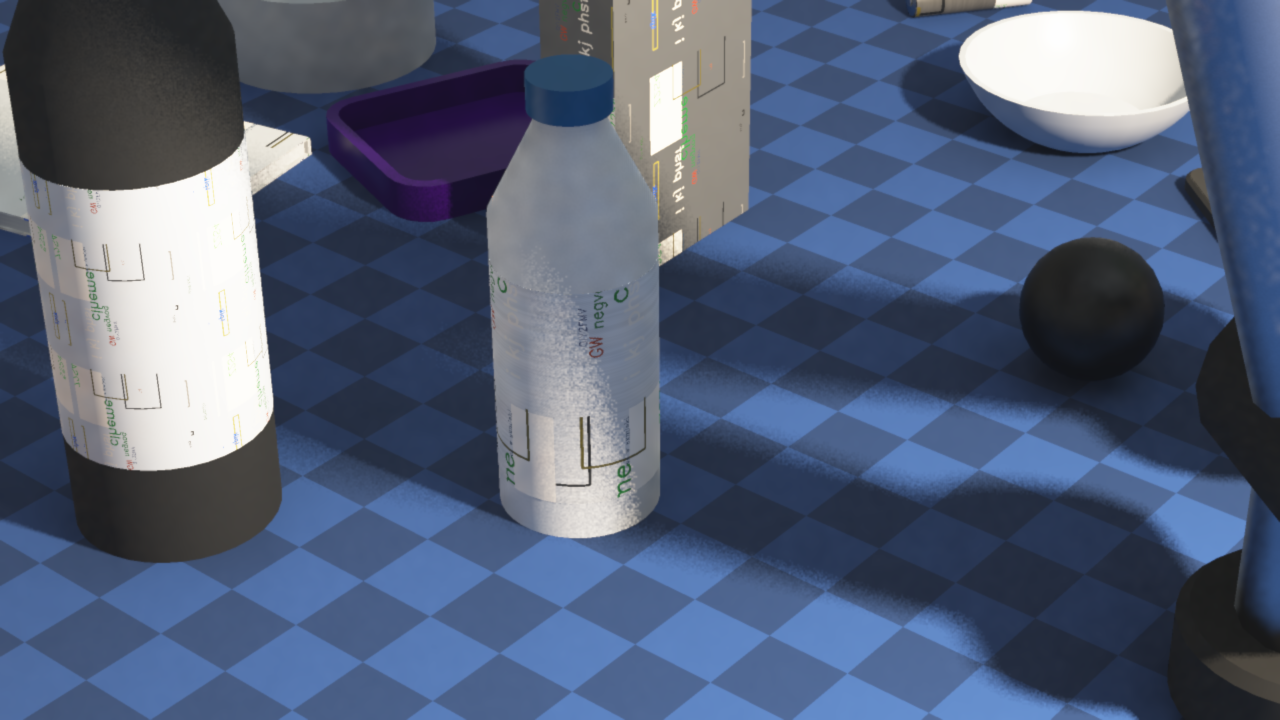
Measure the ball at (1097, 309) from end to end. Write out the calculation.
Physical size ≈ 5.6 cm
Edge pixels: (1019, 309), (1164, 309)
Apparent size = 1164 - 1019 = 145 px
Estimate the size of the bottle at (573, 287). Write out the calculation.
Physical size ≈ 17.7 cm
Edge pixels: (568, 54), (579, 537)
Apparent size = sqrt((579 - 568)^2 + (537 - 54)^2) = 483 px
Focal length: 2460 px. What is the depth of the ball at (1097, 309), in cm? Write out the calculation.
Distance = focal length * physical size / apparent size = 2460 * 5.6 / 145 = 95.0 cm
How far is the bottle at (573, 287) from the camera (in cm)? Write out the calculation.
Distance = focal length * physical size / apparent size = 2460 * 17.7 / 483 = 90.1 cm
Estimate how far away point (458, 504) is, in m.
0.910
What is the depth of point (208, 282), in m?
0.832
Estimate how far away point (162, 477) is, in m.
0.862
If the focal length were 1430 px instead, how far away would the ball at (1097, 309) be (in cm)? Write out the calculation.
Distance = focal length * physical size / apparent size = 1430 * 5.6 / 145 = 55.2 cm
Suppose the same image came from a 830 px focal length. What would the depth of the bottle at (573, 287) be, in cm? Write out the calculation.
Distance = focal length * physical size / apparent size = 830 * 17.7 / 483 = 30.4 cm
